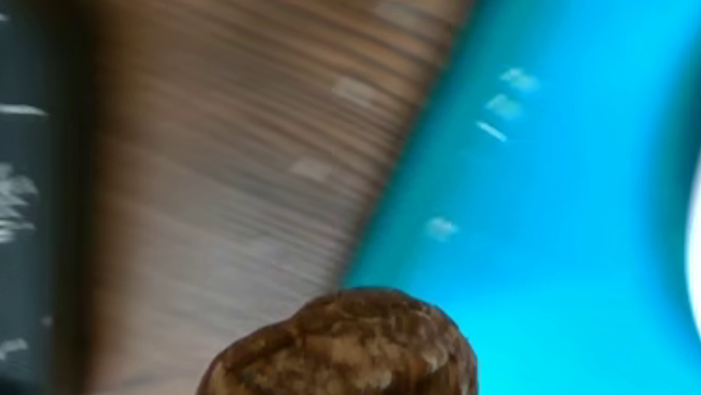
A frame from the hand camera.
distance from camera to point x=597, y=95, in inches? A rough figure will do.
6 in
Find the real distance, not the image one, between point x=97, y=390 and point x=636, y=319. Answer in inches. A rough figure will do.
7 in
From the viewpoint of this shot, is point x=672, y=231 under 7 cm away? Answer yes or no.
no
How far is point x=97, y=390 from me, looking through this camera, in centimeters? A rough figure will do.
22 cm
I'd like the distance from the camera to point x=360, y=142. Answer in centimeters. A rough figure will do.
17 cm
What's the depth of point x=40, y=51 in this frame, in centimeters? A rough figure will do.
17 cm
